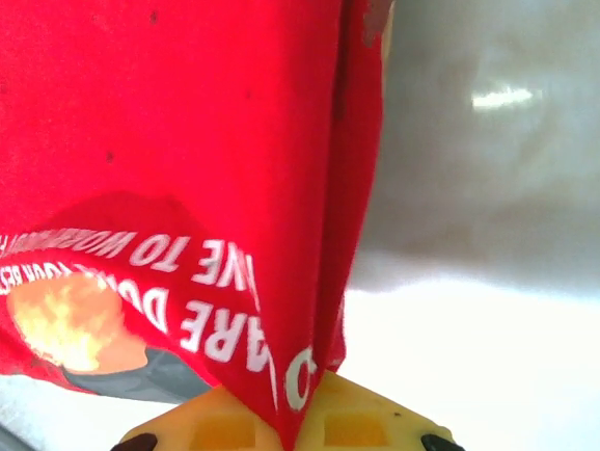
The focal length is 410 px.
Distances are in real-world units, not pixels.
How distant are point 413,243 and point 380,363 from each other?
0.044 m

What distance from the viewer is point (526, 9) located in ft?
0.278

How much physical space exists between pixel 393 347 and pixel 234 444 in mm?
72

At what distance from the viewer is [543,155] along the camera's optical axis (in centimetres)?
9.1

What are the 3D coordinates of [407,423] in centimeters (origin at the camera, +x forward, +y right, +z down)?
(6.6, 1.8, 3.2)

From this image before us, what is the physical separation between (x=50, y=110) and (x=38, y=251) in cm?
5.2

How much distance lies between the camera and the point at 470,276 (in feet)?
0.354

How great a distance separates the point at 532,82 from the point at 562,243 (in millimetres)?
37

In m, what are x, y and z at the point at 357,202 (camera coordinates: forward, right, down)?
(0.087, 0.012, -0.005)

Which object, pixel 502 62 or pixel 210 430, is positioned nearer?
pixel 210 430

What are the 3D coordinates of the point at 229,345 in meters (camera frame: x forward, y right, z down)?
(0.083, -0.014, 0.025)

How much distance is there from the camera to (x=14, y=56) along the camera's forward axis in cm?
14.2

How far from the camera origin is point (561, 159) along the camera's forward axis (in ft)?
0.294

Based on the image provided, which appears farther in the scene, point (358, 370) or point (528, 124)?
point (358, 370)

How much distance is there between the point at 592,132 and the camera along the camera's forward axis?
0.279 feet

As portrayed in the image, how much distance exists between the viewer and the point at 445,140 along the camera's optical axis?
0.101 meters

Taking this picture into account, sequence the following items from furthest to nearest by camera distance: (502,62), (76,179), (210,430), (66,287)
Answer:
1. (76,179)
2. (66,287)
3. (502,62)
4. (210,430)

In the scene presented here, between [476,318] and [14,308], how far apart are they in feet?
0.466

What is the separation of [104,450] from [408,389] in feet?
0.878

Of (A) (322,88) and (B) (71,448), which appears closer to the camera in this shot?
(A) (322,88)

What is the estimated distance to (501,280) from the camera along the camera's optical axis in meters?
0.104

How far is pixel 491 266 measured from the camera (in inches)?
4.10

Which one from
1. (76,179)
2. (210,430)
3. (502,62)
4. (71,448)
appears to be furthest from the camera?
(71,448)
